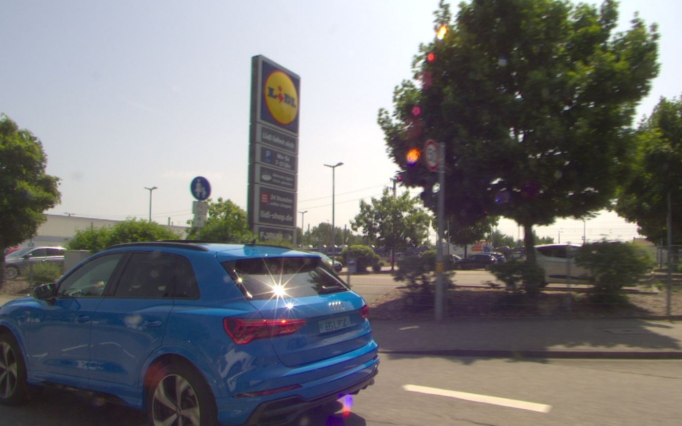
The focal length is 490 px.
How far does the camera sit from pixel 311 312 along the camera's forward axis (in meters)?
3.23

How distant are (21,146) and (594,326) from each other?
756 inches

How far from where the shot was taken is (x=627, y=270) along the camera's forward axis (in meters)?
10.3

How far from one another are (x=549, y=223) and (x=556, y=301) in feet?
6.92

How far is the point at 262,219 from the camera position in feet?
52.8

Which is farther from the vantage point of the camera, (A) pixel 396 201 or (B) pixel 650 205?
(A) pixel 396 201

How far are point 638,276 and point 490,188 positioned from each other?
159 inches

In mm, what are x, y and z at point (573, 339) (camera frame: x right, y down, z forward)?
(3764, 1963, 7485)

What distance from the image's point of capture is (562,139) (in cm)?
997

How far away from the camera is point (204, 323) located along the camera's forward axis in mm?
3436

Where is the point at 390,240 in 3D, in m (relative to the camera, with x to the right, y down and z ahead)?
(3.64, 1.95, 35.54)

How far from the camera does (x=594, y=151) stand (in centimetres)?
1046

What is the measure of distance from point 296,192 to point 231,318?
14.3 meters

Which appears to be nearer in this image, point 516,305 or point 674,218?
point 516,305

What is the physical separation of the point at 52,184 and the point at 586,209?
2032 centimetres

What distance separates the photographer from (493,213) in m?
13.0

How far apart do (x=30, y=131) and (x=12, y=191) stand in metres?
2.37

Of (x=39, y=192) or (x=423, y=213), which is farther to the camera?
(x=423, y=213)

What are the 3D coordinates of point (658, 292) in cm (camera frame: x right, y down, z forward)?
(822, 199, 1192)

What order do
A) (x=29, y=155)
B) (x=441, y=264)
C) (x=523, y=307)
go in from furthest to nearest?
(x=29, y=155) → (x=523, y=307) → (x=441, y=264)

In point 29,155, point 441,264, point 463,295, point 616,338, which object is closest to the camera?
point 616,338

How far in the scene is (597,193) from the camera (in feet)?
37.2

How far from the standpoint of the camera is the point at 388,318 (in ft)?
12.1
